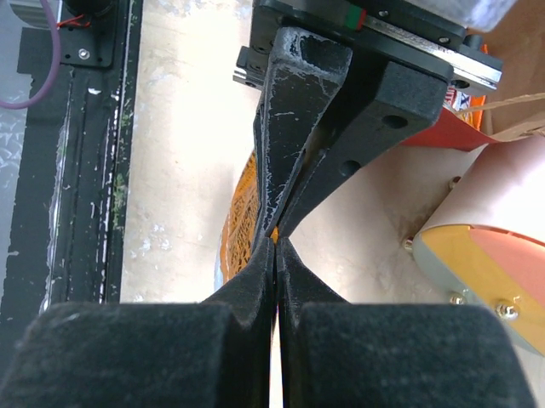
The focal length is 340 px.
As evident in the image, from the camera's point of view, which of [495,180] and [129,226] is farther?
[129,226]

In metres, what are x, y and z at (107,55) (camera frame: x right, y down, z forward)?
(-0.235, -0.211, 0.455)

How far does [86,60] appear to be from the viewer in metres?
0.449

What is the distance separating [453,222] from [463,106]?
242mm

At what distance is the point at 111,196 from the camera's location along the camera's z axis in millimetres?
438

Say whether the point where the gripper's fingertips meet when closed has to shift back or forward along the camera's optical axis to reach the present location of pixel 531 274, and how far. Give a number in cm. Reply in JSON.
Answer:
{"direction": "forward", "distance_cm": 14.5}

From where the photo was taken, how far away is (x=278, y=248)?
0.129 metres

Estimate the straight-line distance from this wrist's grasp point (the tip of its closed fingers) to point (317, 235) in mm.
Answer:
331

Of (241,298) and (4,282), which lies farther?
(4,282)

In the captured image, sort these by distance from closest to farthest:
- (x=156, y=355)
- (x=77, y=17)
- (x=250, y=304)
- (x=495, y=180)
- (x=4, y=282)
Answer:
(x=156, y=355)
(x=250, y=304)
(x=495, y=180)
(x=4, y=282)
(x=77, y=17)

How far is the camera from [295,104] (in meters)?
0.109

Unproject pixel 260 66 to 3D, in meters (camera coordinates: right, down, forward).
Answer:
(-0.009, -0.067, 0.158)

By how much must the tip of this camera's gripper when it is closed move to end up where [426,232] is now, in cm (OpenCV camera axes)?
(17.2, 1.2, 23.5)

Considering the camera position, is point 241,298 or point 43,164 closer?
point 241,298

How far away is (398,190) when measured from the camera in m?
0.505

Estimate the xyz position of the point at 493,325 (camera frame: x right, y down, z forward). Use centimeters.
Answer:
(2.2, 1.2, 3.3)

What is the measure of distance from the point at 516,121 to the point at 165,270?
498 mm

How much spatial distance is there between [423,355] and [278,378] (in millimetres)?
83

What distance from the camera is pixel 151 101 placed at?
1.527 ft

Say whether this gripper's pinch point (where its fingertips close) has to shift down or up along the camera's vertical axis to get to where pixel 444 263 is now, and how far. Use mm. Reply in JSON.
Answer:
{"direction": "down", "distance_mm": 51}

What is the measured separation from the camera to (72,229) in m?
0.423

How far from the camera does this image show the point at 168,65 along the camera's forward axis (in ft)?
1.562

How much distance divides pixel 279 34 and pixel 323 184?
0.219ft

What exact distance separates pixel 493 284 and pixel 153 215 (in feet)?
1.349

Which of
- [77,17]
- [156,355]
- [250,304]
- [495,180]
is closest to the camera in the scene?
[156,355]

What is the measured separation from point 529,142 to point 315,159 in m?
0.334

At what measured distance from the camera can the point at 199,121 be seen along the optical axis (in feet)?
1.548
